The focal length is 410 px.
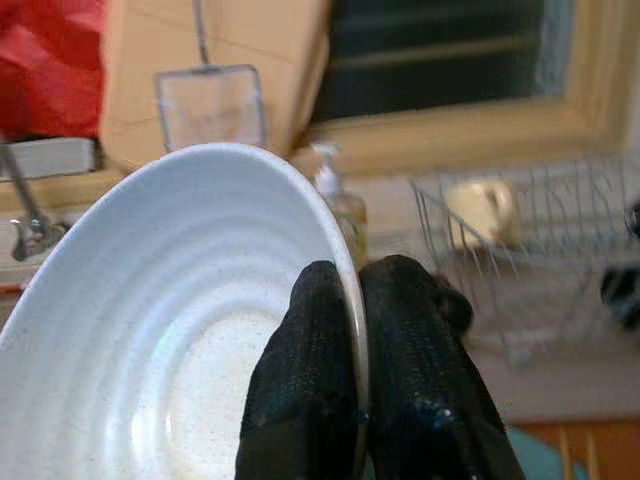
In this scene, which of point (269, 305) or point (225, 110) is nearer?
point (269, 305)

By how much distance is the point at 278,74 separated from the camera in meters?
0.524

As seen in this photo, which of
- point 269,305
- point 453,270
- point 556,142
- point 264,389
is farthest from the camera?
point 556,142

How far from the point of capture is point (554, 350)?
335mm

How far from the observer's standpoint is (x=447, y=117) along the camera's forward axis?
1.938 feet

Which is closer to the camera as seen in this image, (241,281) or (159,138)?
(241,281)

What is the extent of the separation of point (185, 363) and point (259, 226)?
0.224 ft

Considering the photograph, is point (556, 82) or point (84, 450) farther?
point (556, 82)

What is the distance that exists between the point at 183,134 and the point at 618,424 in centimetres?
51.8

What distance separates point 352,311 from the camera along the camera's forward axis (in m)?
0.074

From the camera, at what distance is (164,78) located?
1.635ft

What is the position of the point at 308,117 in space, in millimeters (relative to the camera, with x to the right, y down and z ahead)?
(-13, -175, 599)

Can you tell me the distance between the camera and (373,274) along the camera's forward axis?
8.0 centimetres

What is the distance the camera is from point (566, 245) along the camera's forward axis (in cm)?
51.7

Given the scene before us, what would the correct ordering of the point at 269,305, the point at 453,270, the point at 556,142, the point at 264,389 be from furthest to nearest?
the point at 556,142
the point at 453,270
the point at 269,305
the point at 264,389

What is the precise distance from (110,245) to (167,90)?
0.392 m

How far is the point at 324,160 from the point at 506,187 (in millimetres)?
198

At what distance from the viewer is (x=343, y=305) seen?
0.243 feet

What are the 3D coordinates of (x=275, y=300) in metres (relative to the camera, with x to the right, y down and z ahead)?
(-0.016, 0.024, 0.149)

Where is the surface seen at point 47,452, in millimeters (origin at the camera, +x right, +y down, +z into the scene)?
(-103, 83, 154)

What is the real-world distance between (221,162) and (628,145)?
0.605 metres

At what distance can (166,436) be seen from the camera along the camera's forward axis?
0.513 ft

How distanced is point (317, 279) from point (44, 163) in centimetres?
70.1
